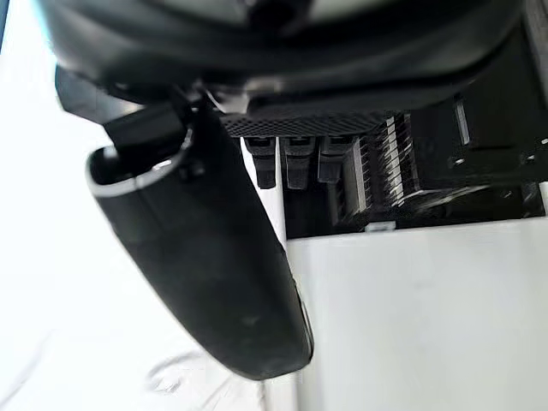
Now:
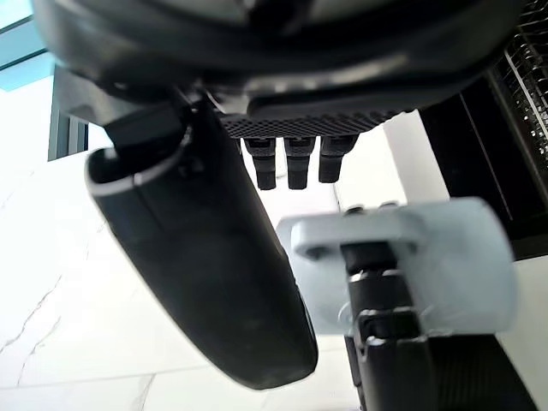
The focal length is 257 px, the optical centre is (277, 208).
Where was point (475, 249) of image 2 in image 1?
hidden
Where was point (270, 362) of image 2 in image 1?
on the gripper
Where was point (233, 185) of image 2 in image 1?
on the gripper
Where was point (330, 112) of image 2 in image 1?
on the gripper
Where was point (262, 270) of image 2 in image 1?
on the gripper
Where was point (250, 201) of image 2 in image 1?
on the gripper
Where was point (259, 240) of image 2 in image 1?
on the gripper
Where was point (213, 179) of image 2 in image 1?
on the gripper
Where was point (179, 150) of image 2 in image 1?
on the gripper
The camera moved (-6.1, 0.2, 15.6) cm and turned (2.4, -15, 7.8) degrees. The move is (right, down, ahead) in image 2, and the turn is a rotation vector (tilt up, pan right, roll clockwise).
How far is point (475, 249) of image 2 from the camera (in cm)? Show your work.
In image 1: hidden, so can't triangulate
Depth ~ 12.4 cm
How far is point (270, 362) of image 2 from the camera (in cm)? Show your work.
In image 1: it moves with the camera, so can't triangulate
Depth ~ 7.8 cm
